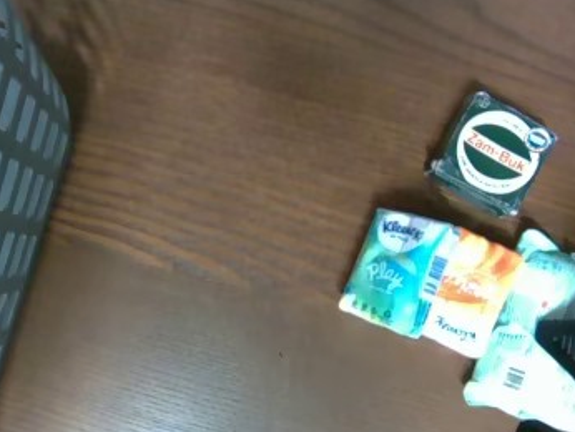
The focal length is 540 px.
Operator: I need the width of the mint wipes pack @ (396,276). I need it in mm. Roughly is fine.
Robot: 51
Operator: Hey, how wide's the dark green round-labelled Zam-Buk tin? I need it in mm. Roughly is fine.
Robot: 63
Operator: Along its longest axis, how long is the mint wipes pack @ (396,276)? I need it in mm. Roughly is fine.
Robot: 74
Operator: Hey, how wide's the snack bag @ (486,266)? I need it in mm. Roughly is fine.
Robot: 41
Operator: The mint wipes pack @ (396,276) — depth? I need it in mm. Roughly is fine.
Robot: 340
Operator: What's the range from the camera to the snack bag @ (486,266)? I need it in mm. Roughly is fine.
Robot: 351
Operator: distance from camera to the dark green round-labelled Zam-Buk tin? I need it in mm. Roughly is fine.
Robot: 358
